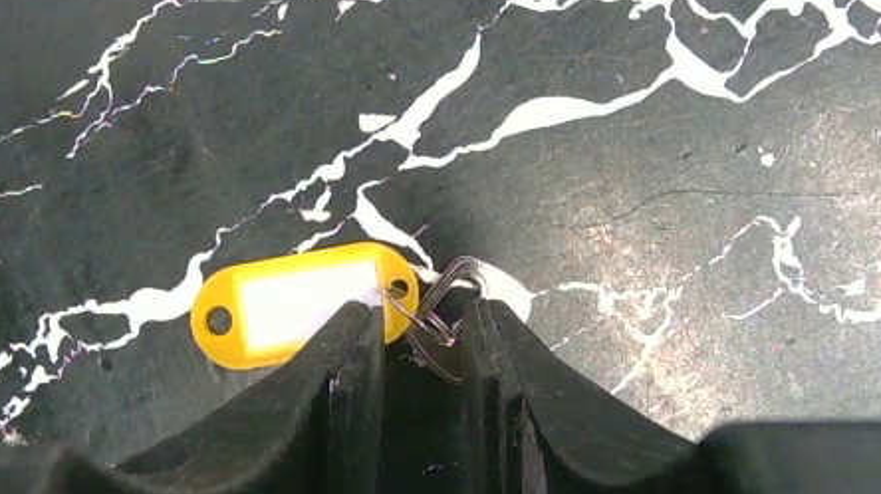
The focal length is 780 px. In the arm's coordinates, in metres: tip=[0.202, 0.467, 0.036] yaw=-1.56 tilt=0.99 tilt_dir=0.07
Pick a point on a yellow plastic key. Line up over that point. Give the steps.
Yellow plastic key: at (260, 308)
Going straight down, the gripper lands at: (405, 303)
Error right in the image ≈ -0.031 m
Error up in the image ≈ -0.001 m
Image right, in the arm's axes = (cos(yaw), sin(yaw)) = (cos(-1.56), sin(-1.56)) = (0.011, -1.000)
Image up, in the arm's axes = (-sin(yaw), cos(yaw)) = (1.000, 0.011)
Move = error right × image right + error up × image up = -0.031 × (0.011, -1.000) + (-0.001) × (1.000, 0.011) = (-0.001, 0.031) m
New position = tip + move = (0.202, 0.467) + (-0.001, 0.031) = (0.201, 0.498) m
Length of the move = √((-0.001)² + 0.031²) = 0.031 m
Lined up before moving (within 0.02 m)? 0.031 ≥ 0.02, so no
